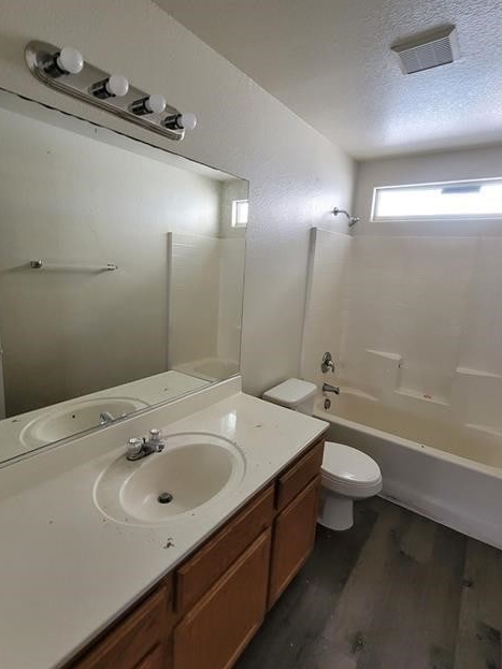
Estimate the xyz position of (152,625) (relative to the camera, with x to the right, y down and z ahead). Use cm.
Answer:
(-24, 69, 83)

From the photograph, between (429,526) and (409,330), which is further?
(409,330)

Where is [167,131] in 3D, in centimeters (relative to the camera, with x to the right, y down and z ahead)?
(-33, -79, 123)

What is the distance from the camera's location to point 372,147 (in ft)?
8.42

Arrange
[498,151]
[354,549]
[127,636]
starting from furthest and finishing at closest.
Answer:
1. [498,151]
2. [354,549]
3. [127,636]

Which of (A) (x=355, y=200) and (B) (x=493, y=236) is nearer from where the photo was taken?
(B) (x=493, y=236)

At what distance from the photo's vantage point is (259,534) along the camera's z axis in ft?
4.14

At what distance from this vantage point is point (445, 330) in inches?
108

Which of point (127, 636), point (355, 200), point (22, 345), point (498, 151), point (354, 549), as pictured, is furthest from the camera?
point (355, 200)

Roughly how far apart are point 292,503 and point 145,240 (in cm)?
128

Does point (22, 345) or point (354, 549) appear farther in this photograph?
point (354, 549)

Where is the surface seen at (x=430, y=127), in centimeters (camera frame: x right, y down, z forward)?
(112, -132, 213)

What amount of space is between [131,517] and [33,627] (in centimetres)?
34

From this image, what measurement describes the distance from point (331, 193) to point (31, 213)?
7.17ft

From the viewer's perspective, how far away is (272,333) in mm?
2239

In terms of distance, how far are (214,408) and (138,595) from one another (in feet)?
3.25

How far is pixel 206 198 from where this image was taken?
1582mm

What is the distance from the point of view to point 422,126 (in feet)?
6.96

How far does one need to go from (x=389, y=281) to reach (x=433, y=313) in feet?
1.37

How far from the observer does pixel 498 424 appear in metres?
2.61

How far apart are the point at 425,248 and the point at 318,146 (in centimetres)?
120

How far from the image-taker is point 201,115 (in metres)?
1.40

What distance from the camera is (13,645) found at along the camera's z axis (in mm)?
618
